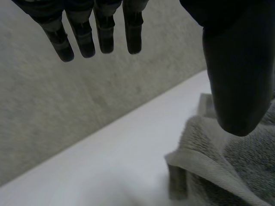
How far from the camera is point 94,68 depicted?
64.0 centimetres

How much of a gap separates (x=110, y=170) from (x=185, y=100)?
1.223 feet

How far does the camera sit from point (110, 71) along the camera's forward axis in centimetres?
67.5

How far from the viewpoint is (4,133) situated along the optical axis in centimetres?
51.2

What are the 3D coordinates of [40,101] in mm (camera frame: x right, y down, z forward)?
(-321, -10, 556)

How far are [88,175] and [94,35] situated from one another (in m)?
0.49

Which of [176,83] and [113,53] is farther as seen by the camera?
[176,83]

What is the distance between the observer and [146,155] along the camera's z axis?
385 millimetres

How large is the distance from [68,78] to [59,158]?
0.27 metres

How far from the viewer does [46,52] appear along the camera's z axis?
556 mm

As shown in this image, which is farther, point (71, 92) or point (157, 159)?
point (71, 92)

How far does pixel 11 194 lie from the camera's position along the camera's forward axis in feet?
1.47

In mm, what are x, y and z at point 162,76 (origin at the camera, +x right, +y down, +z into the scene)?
(118, -136, 809)

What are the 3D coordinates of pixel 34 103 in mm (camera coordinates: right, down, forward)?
(-336, -5, 547)

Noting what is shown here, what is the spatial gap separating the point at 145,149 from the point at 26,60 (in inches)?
18.15

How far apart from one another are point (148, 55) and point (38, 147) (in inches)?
22.28

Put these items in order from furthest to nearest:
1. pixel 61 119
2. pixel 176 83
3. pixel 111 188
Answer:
pixel 176 83, pixel 61 119, pixel 111 188

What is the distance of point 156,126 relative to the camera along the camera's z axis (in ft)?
1.64

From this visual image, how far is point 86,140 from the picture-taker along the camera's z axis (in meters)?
0.61

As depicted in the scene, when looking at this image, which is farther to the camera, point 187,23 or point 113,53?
point 187,23

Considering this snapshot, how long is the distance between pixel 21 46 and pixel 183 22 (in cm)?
72.9

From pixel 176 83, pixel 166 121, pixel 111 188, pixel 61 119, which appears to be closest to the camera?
pixel 111 188

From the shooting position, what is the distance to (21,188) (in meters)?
0.46
